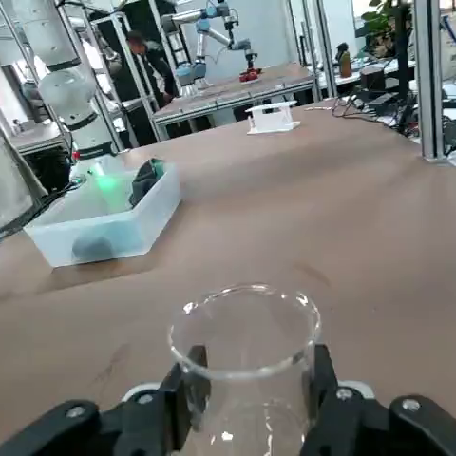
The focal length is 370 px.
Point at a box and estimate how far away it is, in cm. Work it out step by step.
Pixel: (92, 225)
Endpoints: (27, 232), (177, 204)
Apparent span = sqrt((177 - 27)^2 + (232 - 204)^2) = 153 px
Physical span ≈ 33.0 cm
Depth = focal length * physical span / apparent span = 370 * 33.0 / 153 = 79.8 cm
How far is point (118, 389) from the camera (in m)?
0.44
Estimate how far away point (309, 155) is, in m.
1.12
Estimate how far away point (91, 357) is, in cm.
50.5
